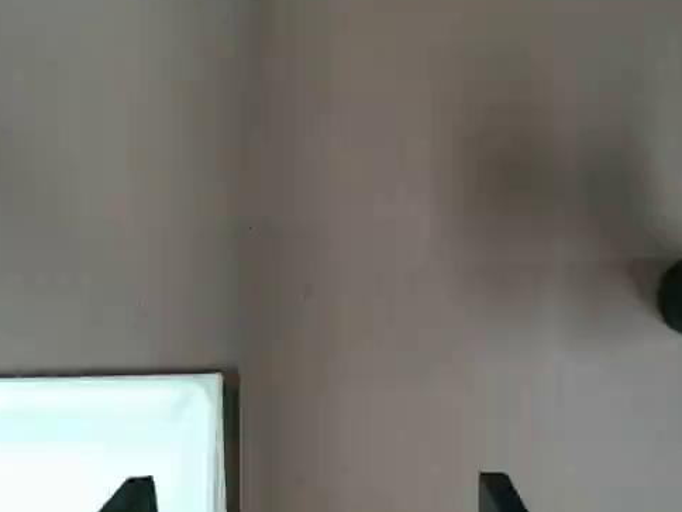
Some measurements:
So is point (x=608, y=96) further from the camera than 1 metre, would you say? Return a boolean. False
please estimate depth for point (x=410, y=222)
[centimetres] 62.8 centimetres.
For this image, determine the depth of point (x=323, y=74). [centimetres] 63.5 centimetres.
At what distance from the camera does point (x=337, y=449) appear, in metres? 0.622 metres.
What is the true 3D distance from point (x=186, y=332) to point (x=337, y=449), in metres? 0.221 metres.
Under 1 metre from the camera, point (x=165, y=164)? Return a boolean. True
